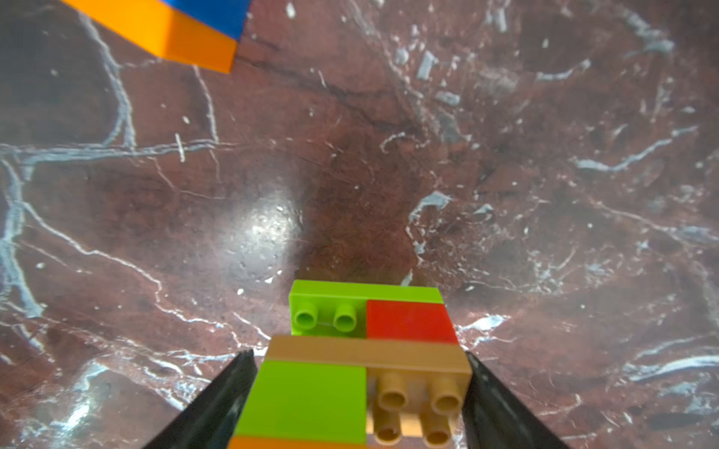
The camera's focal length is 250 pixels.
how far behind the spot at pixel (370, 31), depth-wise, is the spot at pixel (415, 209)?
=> by 21 mm
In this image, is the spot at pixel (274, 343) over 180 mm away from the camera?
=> nope
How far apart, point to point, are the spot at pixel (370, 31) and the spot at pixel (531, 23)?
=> Around 48 mm.
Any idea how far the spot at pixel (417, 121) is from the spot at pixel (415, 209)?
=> The distance is about 30 mm.
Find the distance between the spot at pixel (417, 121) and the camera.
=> It's about 87 mm away.
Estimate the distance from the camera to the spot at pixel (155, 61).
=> Around 83 mm.
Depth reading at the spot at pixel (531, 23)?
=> 75 mm or so.
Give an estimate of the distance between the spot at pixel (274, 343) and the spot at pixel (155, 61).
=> The distance is about 94 mm.
